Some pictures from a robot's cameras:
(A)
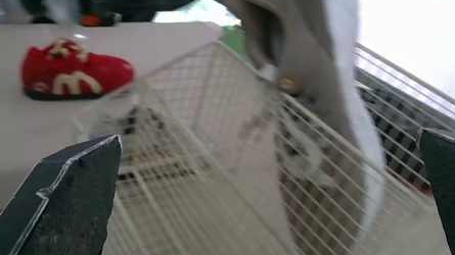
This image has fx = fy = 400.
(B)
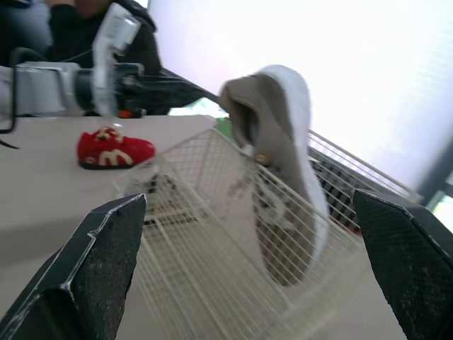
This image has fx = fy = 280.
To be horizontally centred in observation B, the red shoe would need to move right.
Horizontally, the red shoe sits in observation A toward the left.
